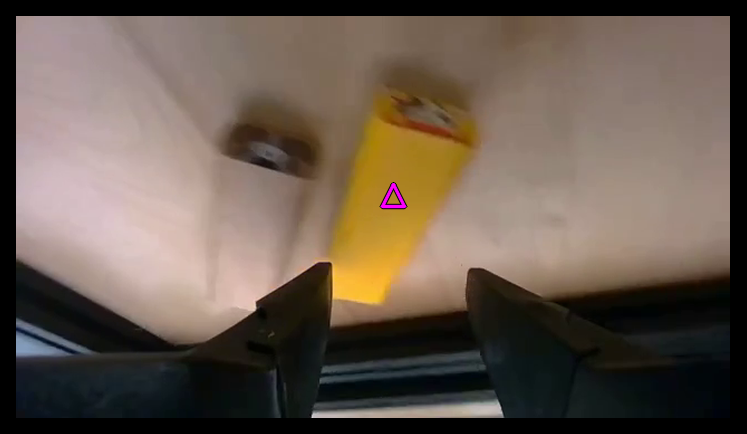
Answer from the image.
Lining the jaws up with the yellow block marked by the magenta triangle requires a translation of 0.6 centimeters to the left and 3.0 centimeters up.
